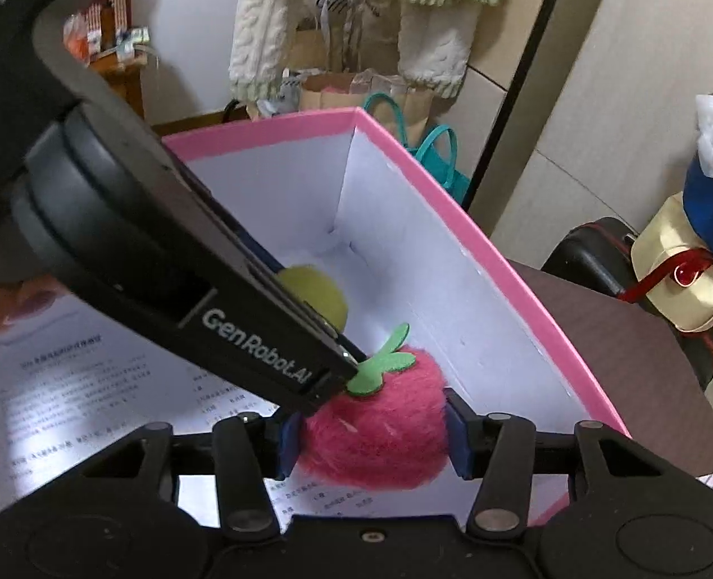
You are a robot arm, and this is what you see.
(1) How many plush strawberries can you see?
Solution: You can see one plush strawberry.
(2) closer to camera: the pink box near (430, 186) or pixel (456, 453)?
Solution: pixel (456, 453)
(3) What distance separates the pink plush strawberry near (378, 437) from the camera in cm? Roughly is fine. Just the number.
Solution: 12
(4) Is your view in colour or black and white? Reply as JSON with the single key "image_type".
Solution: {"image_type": "colour"}
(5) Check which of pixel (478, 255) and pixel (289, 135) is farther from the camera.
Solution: pixel (289, 135)
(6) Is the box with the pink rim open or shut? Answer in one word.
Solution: Open
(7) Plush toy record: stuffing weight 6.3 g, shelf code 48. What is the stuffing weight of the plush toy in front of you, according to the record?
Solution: According to the record, the plush toy's stuffing weight is 6.3 g.
